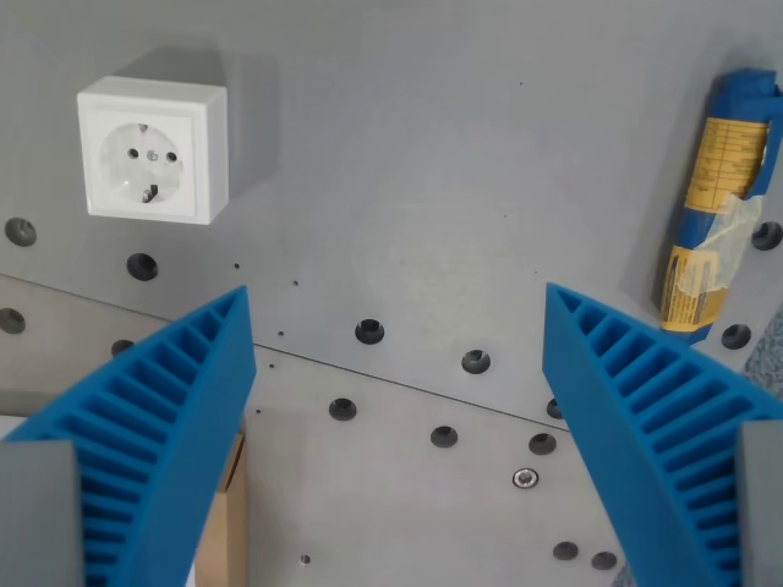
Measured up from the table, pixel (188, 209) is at 5.0 cm.
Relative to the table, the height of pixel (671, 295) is 2.0 cm.
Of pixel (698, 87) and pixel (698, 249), pixel (698, 87) is lower.
